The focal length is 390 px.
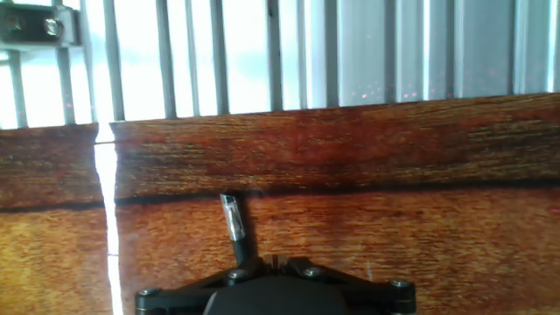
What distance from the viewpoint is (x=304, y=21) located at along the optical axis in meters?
0.275

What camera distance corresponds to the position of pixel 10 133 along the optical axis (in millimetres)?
308

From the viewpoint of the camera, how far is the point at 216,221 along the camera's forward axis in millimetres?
299

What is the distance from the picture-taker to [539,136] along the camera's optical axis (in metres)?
0.266

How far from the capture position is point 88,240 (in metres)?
0.314

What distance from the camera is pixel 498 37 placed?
26.3 cm

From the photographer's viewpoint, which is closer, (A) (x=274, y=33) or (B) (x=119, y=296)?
(A) (x=274, y=33)

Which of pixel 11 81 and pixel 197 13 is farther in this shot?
pixel 11 81

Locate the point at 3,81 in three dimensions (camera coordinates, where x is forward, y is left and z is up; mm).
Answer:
(304, 215, 55)

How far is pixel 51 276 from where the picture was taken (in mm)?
322

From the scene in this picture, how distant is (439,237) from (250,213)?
13.7 cm

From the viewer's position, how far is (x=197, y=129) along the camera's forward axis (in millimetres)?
291

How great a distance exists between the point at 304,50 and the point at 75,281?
0.256 m

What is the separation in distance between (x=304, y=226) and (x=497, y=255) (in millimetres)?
136

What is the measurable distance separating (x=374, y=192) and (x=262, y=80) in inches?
4.47

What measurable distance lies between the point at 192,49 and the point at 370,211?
0.571 ft

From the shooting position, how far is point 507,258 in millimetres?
279

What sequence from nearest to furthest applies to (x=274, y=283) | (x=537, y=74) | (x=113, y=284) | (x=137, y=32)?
1. (x=274, y=283)
2. (x=537, y=74)
3. (x=137, y=32)
4. (x=113, y=284)

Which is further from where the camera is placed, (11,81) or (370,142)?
(11,81)

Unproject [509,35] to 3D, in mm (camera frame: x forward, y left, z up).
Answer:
(262, -150, 78)

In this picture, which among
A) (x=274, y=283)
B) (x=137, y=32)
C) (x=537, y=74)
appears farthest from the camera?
(x=137, y=32)

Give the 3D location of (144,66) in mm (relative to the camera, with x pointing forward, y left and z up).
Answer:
(291, 101, 64)

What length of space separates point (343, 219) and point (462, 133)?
101 millimetres
